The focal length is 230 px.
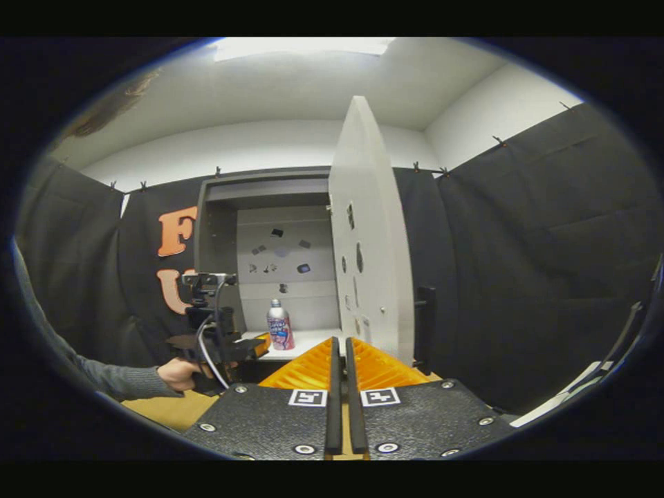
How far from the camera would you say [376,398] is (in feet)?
0.211

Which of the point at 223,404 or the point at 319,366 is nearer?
the point at 223,404

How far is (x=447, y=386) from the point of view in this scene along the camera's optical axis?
0.064 m

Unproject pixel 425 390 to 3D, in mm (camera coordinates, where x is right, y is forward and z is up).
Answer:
(37, 64, -63)

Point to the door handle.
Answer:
(422, 325)

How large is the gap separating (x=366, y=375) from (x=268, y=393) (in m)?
0.050

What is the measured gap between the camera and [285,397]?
2.58 inches

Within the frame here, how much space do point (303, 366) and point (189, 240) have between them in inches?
39.00

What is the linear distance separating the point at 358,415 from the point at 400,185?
118.6 centimetres

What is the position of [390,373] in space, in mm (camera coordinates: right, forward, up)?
(29, 92, -71)

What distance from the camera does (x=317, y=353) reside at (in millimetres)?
117

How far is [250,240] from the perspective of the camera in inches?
32.93

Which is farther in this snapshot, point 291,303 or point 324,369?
point 291,303

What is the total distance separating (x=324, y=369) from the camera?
0.098 metres

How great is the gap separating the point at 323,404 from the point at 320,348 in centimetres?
6.2

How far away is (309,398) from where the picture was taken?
6.6cm

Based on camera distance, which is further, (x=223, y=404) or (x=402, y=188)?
(x=402, y=188)

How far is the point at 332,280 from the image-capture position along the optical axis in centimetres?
93.9
